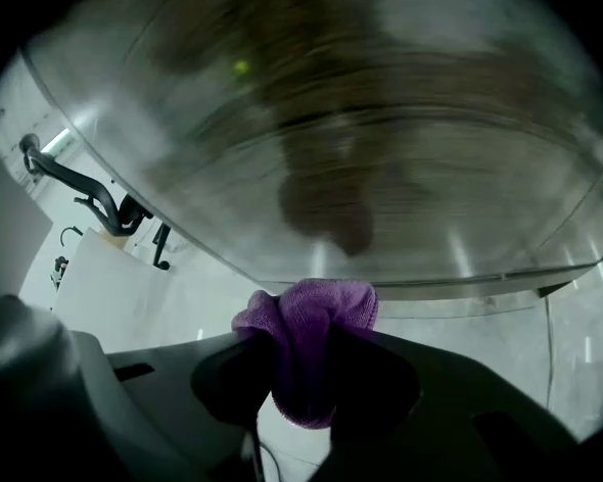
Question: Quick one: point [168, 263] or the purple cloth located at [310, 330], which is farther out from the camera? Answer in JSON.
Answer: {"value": "point [168, 263]"}

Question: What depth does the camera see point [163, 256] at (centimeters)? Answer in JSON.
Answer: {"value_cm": 87.5}

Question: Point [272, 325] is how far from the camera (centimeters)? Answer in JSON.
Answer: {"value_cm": 8.2}

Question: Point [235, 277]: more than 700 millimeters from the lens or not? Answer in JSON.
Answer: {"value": false}

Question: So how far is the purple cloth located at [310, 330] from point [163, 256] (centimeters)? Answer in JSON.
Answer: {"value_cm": 125.5}

